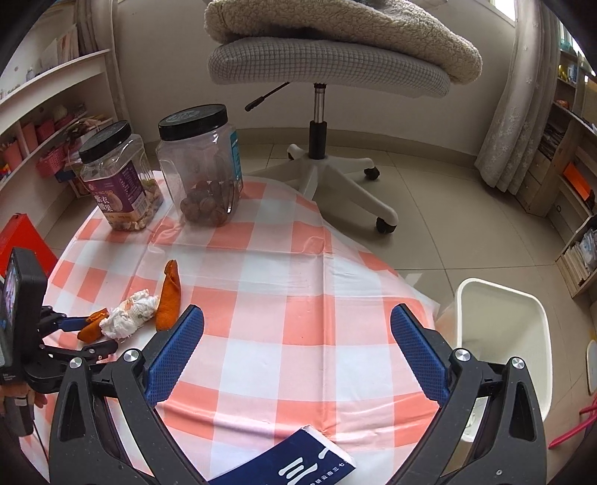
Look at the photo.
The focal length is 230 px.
### Does the spot at <412, 265> appear deeper in the image than the spot at <202, 227>?
(a) No
(b) Yes
(b) Yes

### The spot at <181, 119> or the spot at <367, 144>, which one's closer?
(a) the spot at <181, 119>
(b) the spot at <367, 144>
(a) the spot at <181, 119>

### Find the distance between the spot at <337, 186> and the camera.
(a) 141.6 cm
(b) 66.0 cm
(b) 66.0 cm

### Distance from the spot at <181, 119> to the spot at <202, 227>?
(a) 15.6 cm
(b) 3.6 cm
(c) 7.5 cm
(d) 1.7 cm
(a) 15.6 cm

